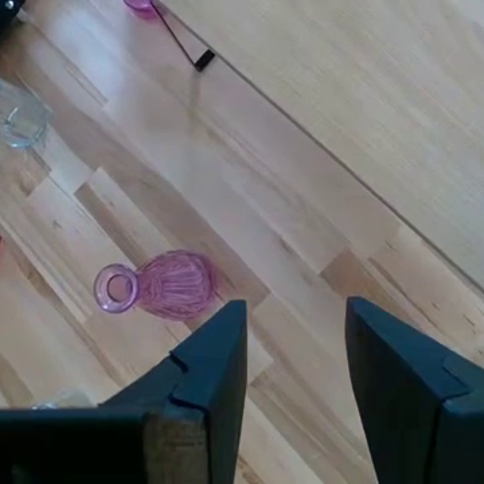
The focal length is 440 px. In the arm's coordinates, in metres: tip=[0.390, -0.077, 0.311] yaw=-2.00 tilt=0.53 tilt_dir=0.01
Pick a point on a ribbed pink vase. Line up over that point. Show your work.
Ribbed pink vase: at (168, 287)
Going straight down, the gripper lands at: (348, 297)
Error right in the image ≈ -0.141 m
Error up in the image ≈ 0.009 m
Image right, in the arm's axes = (cos(yaw), sin(yaw)) = (cos(-2.00), sin(-2.00)) = (-0.416, -0.909)
Image up, in the arm's axes = (-sin(yaw), cos(yaw)) = (0.909, -0.416)
Move = error right × image right + error up × image up = -0.141 × (-0.416, -0.909) + 0.009 × (0.909, -0.416) = (0.067, 0.124) m
New position = tip + move = (0.390, -0.077) + (0.067, 0.124) = (0.457, 0.047) m
Distance to move = √(0.067² + 0.124²) = 0.141 m
Lined up already (within 0.02 m)? 0.141 ≥ 0.02, so no
